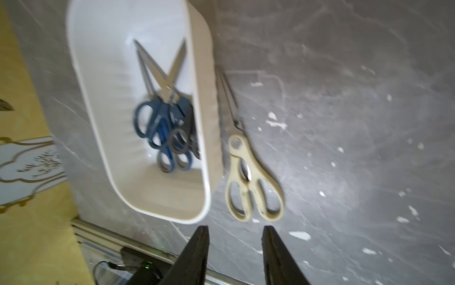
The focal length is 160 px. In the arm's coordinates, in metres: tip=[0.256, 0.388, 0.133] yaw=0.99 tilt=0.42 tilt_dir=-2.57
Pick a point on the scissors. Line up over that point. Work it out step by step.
Scissors: pixel (240, 152)
Where the gripper would land: (268, 156)
Error right in the image: about -0.037 m
Error up in the image: about 0.001 m
Image right, in the arm's axes = (cos(yaw), sin(yaw)) = (cos(0.99), sin(0.99)) = (0.549, 0.836)
Image up, in the arm's axes = (-sin(yaw), cos(yaw)) = (-0.836, 0.549)
Move = error right * image right + error up * image up = -0.037 * (0.549, 0.836) + 0.001 * (-0.836, 0.549) = (-0.021, -0.030) m
New position = tip + move = (0.256, 0.388) + (-0.021, -0.030) = (0.235, 0.358) m
Distance to move = sqrt((-0.021)^2 + (-0.030)^2) = 0.037 m
Lined up before the move (within 0.02 m)? 0.037 >= 0.02, so no
